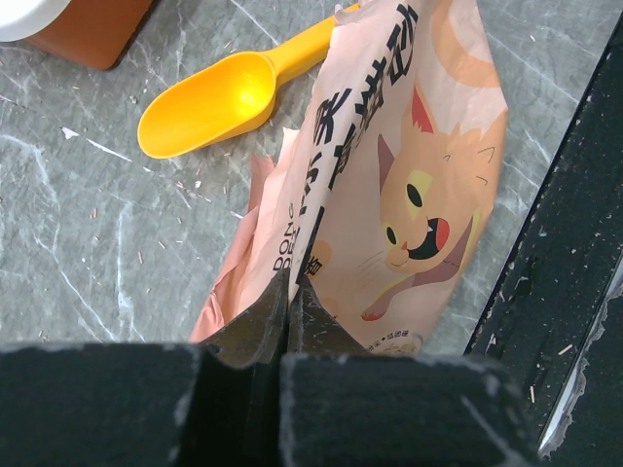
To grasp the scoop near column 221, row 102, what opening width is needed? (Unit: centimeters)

That'd be about 6.2 centimeters.

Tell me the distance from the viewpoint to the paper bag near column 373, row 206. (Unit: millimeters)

I'd say 162 millimeters.

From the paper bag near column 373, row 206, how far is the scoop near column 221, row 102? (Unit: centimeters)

Roughly 21.3 centimeters in a straight line.

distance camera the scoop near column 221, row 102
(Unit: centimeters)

That's 32.1 centimeters.

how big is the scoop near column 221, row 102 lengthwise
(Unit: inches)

Approximately 6.2 inches.

